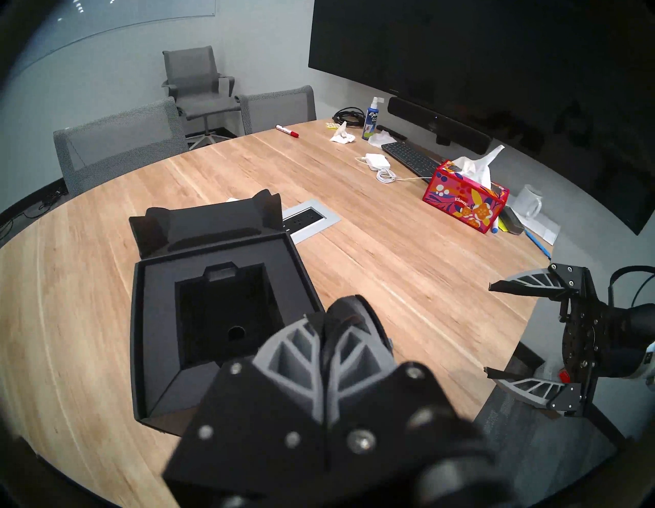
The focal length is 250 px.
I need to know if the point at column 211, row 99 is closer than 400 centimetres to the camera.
Yes

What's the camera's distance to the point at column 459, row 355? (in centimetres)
44.9 centimetres

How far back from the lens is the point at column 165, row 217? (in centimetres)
57.6 centimetres

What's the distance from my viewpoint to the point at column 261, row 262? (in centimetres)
35.9 centimetres

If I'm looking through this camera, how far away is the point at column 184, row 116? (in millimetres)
1788 millimetres

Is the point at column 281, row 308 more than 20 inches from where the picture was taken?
No

